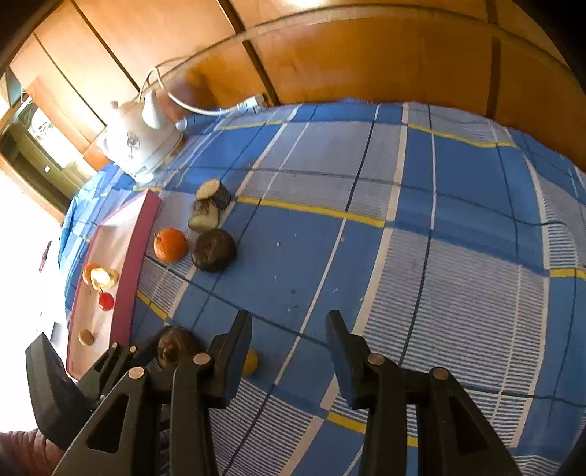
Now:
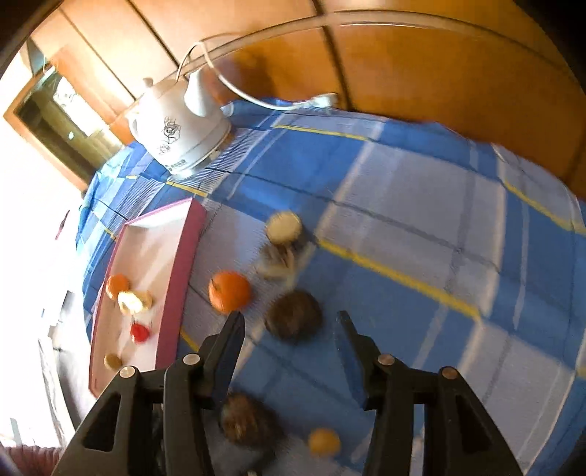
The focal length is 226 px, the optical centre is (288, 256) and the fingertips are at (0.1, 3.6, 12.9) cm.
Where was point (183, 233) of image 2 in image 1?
[139, 215]
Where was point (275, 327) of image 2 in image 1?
[198, 258]
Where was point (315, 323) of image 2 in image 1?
[230, 252]
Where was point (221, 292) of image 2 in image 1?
[162, 242]
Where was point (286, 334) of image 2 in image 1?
[206, 264]
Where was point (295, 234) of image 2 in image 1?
[215, 192]
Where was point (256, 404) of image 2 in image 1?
[188, 333]
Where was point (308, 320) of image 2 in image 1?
[223, 249]
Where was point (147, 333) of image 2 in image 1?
[113, 301]
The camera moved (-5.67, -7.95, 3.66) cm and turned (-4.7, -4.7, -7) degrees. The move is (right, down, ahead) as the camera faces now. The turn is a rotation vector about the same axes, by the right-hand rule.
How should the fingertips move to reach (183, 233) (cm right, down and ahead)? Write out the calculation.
In image 1: (139, 215)
Lens distortion: too large to triangulate
Depth ≈ 24.0 cm
Right of the camera ≈ -12.2 cm
Down from the camera ≈ -2.6 cm
Offset = (right, down, depth) - fingertips = (-12.2, -2.6, 24.0) - (0.1, 3.6, 12.9) = (-12.3, -6.2, 11.1) cm
Between the fingers? no
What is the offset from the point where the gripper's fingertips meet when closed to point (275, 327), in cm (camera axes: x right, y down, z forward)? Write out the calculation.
In image 1: (198, 258)
Lens distortion: small
Corrected for the turn = (198, 258) rotated by (4.7, 4.7, 7) degrees = (220, 230)
Shift in y = 230 - 327 = -97 px
Pixels from centre = 230 - 256 = -26 px
Depth = (focal length * move down - pixels from centre * move ahead) / shift = (226 * (-7.95) - (-26) * 3.66) / (-97) = (-1796.7 - (-95.16)) / (-97) = -1701.54 / (-97) = 17.5 cm
Right of the camera ≈ -1.0 cm
Down from the camera ≈ 5.8 cm
Offset = (right, down, depth) - fingertips = (-1.0, 5.8, 17.5) - (0.1, 3.6, 12.9) = (-1.1, 2.2, 4.6) cm
Between the fingers? no
